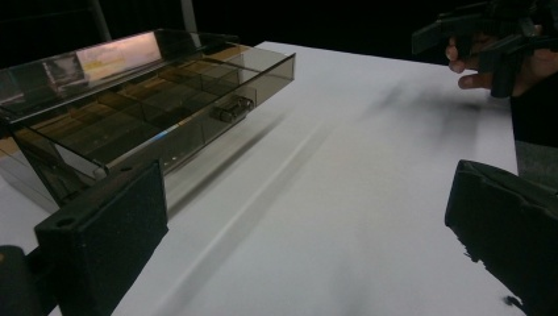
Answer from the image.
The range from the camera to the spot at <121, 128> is 23.2 centimetres.
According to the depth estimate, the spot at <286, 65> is 29.5 centimetres from the camera.
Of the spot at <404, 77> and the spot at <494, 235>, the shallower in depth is the spot at <494, 235>.
